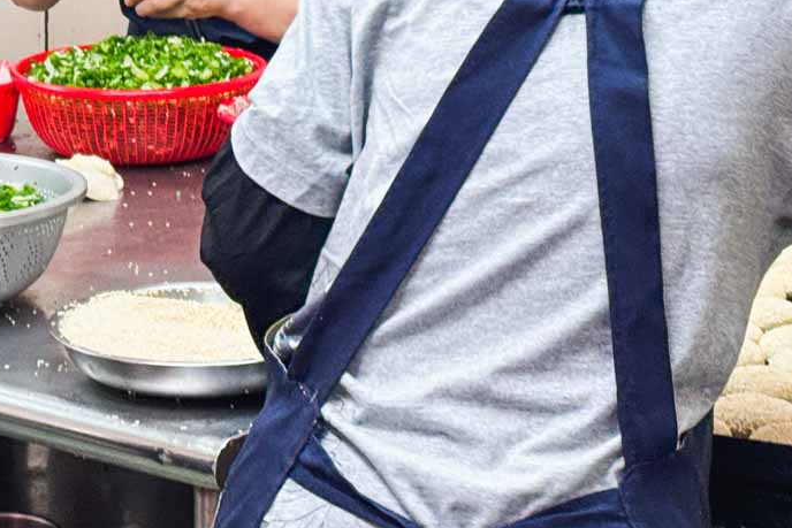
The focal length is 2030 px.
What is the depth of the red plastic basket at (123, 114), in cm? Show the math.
Edges: (12, 74), (257, 82)
True size ≈ 34.5 cm
Size in the image = √((257 - 12)² + (82 - 74)²) = 245 px
Depth = focal length × true size / size in the image = 2030 × 34.5 / 245 = 285.9 cm
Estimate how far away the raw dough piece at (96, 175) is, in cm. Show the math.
Edges: (79, 153), (114, 201)
True size ≈ 8.0 cm
Size in the image = √((114 - 79)² + (201 - 153)²) = 59 px
Depth = focal length × true size / size in the image = 2030 × 8.0 / 59 = 275.3 cm
